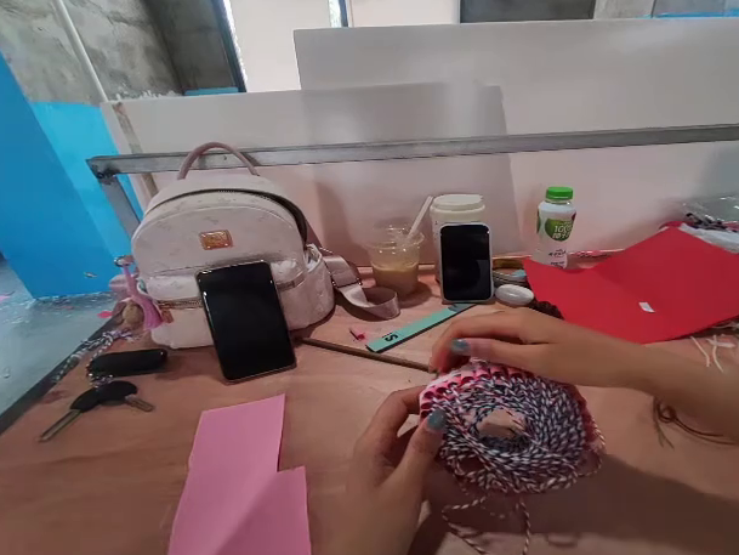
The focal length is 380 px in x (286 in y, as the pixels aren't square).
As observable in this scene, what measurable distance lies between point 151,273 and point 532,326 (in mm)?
404

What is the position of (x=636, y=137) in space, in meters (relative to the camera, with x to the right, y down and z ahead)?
(0.418, -0.285, 0.524)

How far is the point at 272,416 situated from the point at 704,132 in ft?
2.630

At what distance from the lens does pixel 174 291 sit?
0.455m

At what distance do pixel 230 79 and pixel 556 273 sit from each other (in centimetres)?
382.0

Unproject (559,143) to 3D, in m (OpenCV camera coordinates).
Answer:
(0.287, -0.265, 0.519)

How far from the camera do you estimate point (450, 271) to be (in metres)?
0.795

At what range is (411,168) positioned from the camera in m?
0.610

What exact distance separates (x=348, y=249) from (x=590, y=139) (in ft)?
1.538

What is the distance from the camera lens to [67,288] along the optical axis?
2671 mm

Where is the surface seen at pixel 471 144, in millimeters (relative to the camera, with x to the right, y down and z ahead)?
(153, -262, 528)

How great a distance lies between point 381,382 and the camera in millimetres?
447

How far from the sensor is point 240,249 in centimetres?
46.1

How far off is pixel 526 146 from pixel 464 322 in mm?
418

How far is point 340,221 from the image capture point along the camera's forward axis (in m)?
0.680

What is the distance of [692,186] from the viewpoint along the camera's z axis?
0.622 meters

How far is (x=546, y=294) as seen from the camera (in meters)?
0.608
